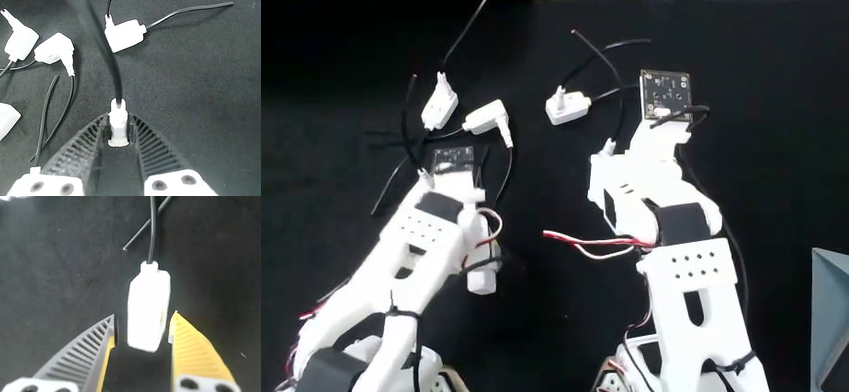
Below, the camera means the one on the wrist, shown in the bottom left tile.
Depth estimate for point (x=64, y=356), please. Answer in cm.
9.1 cm
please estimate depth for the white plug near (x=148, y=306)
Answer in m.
0.110 m
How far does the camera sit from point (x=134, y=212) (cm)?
12.4 cm
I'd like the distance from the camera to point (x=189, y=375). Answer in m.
0.078 m
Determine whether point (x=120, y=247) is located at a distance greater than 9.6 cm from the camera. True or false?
true
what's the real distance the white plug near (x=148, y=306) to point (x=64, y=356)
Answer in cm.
4.9 cm
